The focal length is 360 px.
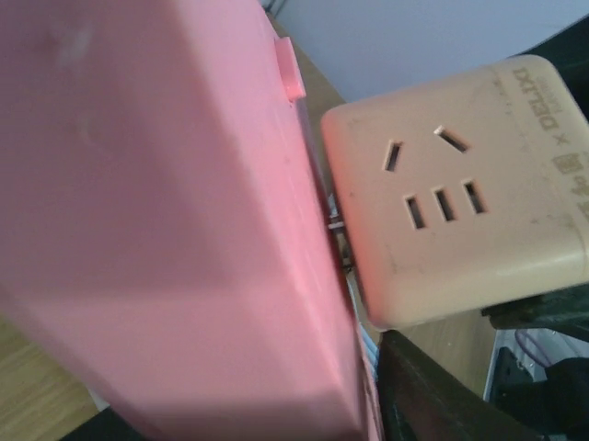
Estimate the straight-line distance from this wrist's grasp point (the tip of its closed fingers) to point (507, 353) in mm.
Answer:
601

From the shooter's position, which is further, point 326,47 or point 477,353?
point 326,47

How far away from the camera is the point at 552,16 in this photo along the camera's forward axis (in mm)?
523

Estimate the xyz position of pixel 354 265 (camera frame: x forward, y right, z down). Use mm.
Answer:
(87, 15, 10)

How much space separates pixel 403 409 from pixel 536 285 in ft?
0.12

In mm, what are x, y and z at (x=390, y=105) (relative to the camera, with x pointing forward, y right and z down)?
(88, 24, -29)

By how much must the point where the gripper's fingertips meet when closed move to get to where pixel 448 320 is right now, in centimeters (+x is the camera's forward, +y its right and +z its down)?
(43.7, 23.0, 10.8)

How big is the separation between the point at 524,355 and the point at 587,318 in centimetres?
62.8

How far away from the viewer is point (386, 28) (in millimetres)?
647

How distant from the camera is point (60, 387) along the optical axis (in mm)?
243

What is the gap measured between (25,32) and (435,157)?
0.07 m

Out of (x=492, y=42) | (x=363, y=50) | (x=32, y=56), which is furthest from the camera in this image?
(x=363, y=50)

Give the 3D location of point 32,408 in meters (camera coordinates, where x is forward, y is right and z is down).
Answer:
(0.230, -0.168, 0.119)

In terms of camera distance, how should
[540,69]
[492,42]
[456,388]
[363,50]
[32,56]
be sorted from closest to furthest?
[32,56], [456,388], [540,69], [492,42], [363,50]

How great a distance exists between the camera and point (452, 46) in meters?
0.60

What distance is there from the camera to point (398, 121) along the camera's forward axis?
86 millimetres

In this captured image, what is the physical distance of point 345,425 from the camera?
69 millimetres

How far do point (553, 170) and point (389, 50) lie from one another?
671 millimetres

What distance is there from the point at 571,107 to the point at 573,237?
3.1cm

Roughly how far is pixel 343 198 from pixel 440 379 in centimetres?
4.2

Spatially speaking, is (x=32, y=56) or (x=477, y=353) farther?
(x=477, y=353)

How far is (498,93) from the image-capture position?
8.3 cm

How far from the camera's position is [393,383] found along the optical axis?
8.3cm

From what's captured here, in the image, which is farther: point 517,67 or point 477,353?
point 477,353

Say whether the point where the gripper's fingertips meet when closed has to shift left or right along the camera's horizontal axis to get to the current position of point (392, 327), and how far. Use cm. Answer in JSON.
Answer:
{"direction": "right", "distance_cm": 2.1}

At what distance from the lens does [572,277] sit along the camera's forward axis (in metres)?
0.07

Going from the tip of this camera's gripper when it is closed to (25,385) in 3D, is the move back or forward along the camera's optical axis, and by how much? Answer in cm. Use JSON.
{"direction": "forward", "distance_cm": 13.8}
